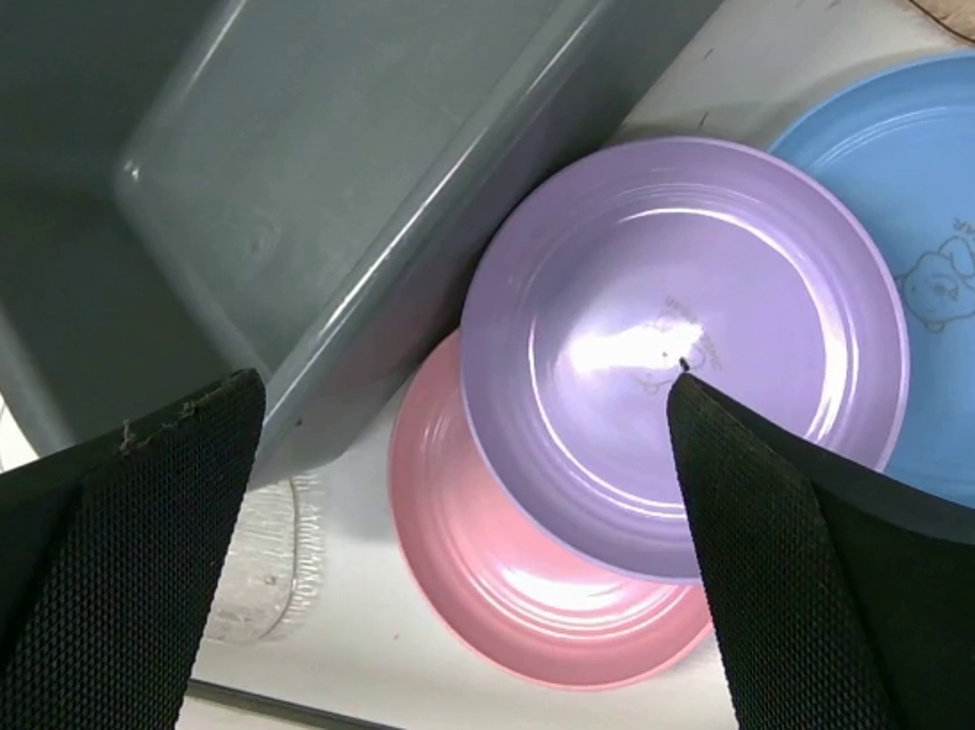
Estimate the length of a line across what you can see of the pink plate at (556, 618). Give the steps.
Physical size ≈ 18.2 cm
Edges: (396, 421), (642, 678)
Size in pixels = √((642 - 396)² + (678 - 421)²) = 356 px
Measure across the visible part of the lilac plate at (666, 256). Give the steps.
Physical size ≈ 19.5 cm
Edges: (488, 460), (864, 233)
Size in pixels = √((864 - 488)² + (460 - 233)²) = 439 px
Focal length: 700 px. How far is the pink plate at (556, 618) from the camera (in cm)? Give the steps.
Distance from the camera = focal length × physical size / size in pixels = 700 × 18.2 / 356 = 35.8 cm
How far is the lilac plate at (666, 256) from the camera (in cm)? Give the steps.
Distance from the camera = focal length × physical size / size in pixels = 700 × 19.5 / 439 = 31.1 cm
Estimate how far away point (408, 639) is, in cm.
41.8
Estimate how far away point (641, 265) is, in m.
0.34
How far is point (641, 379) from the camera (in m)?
0.34
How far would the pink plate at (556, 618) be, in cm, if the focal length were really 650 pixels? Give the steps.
Distance from the camera = focal length × physical size / size in pixels = 650 × 18.2 / 356 = 33.2 cm
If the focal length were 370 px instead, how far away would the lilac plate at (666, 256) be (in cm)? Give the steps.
Distance from the camera = focal length × physical size / size in pixels = 370 × 19.5 / 439 = 16.4 cm
